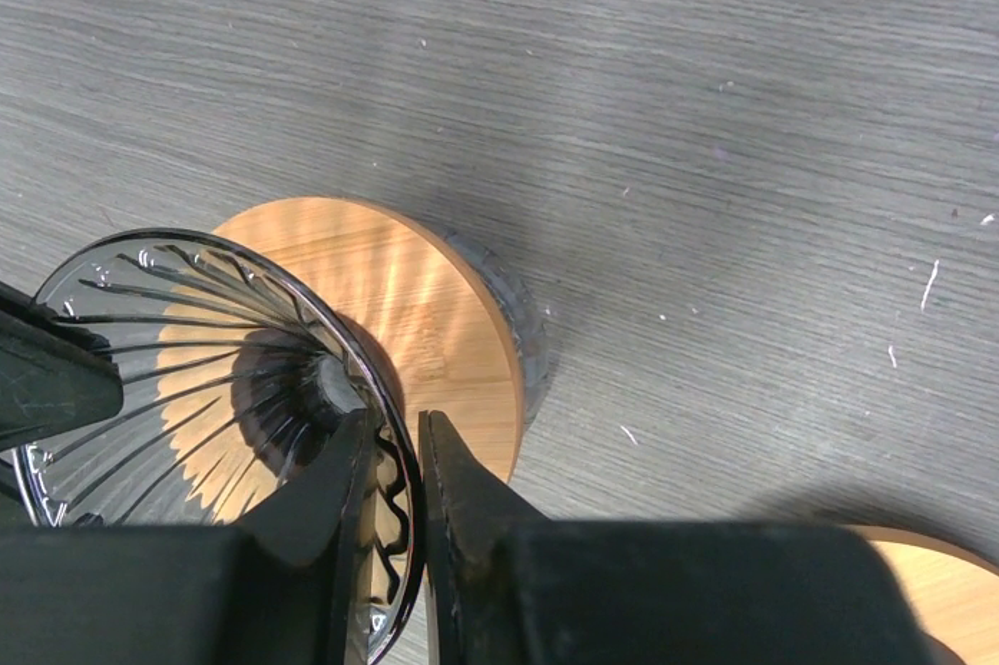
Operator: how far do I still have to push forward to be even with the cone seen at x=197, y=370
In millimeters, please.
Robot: About 28 mm
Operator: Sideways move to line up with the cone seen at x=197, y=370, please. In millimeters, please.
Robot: Left by 58 mm
